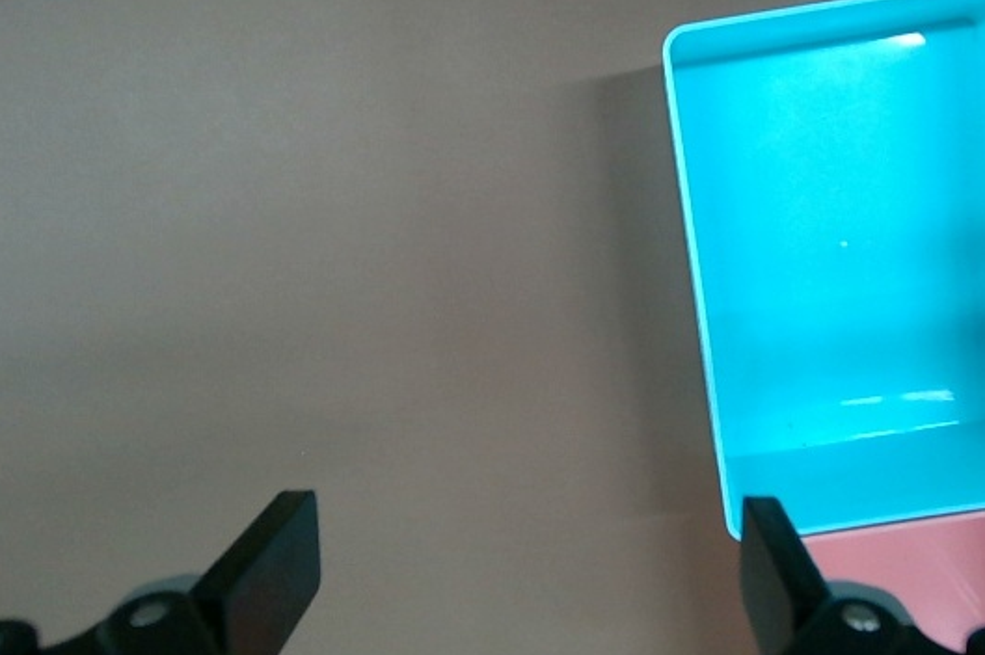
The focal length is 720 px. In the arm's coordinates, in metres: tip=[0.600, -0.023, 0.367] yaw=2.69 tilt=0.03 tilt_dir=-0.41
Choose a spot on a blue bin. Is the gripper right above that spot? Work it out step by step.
Blue bin: pixel (887, 155)
Spot straight below the gripper: (579, 272)
Gap right in the image ≈ 0.226 m
Gap up in the image ≈ 0.085 m
Image right, in the arm's axes = (cos(yaw), sin(yaw)) = (cos(2.69), sin(2.69)) = (-0.900, 0.436)
Image up, in the arm's axes = (-sin(yaw), cos(yaw)) = (-0.436, -0.900)
Move = gap right × image right + gap up × image up = 0.226 × (-0.900, 0.436) + 0.085 × (-0.436, -0.900) = (-0.240, 0.022) m
New position = tip + move = (0.600, -0.023) + (-0.240, 0.022) = (0.360, -0.001) m
Distance to move = √((-0.240)² + 0.022²) = 0.241 m
Lined up (within 0.02 m)? 0.241 ≥ 0.02, so no
